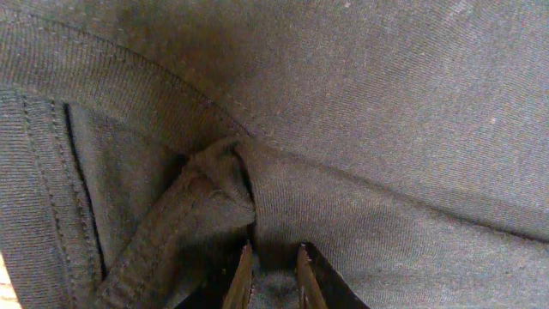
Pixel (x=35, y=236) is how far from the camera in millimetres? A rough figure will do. 80
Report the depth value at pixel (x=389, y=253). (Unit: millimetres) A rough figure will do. 94
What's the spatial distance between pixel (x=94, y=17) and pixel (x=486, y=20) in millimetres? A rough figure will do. 117
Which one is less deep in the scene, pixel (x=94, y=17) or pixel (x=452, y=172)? pixel (x=94, y=17)
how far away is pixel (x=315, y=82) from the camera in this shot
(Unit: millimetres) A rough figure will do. 84
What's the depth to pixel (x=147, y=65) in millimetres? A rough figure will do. 76
